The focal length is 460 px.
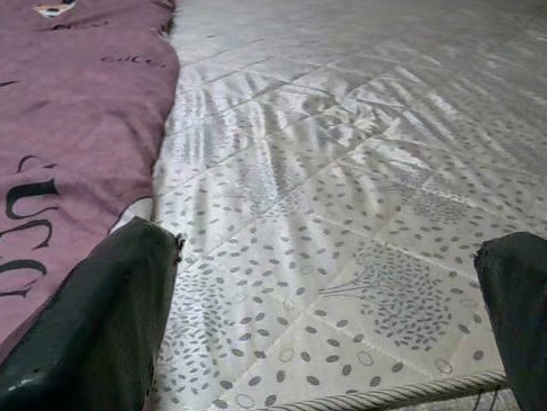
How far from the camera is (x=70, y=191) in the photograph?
15.12 inches

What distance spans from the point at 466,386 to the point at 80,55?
72.5 cm

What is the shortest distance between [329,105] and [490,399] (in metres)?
0.455

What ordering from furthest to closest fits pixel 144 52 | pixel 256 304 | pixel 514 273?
pixel 144 52, pixel 256 304, pixel 514 273

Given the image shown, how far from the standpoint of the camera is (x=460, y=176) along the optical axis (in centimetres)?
47.7

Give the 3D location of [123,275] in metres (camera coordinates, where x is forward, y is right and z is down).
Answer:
(0.074, -0.024, 0.011)

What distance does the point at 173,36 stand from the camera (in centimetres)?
92.9

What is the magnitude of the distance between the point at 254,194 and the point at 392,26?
73.7cm

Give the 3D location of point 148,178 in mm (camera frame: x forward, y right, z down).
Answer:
(427, -114, -24)

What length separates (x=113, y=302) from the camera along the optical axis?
0.225 feet

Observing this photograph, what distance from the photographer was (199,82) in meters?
0.712

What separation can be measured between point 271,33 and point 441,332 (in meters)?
0.797

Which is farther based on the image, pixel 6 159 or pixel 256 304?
pixel 6 159

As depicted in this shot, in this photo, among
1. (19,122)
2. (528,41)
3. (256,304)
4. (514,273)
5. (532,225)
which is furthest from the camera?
(528,41)

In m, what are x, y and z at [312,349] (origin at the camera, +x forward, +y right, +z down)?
(0.297, 0.026, 0.095)

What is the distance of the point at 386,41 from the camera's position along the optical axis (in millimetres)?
917

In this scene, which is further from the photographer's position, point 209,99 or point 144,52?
point 144,52

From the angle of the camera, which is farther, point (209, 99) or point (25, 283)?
point (209, 99)

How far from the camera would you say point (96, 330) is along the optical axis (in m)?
0.064

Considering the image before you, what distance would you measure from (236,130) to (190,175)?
0.117 meters

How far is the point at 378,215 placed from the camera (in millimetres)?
418

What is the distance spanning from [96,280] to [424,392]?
0.250 metres

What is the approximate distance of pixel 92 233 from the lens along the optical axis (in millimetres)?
351
